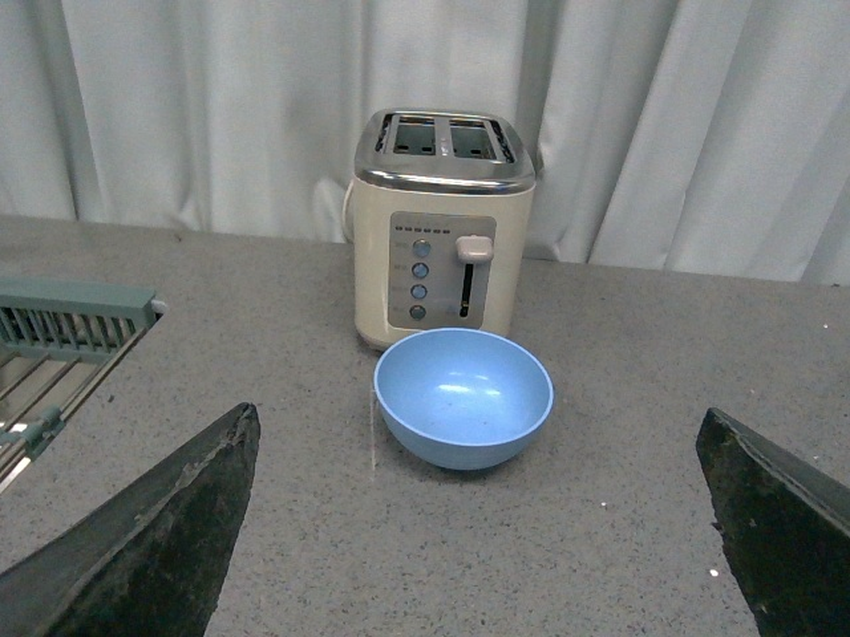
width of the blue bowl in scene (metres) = 0.132
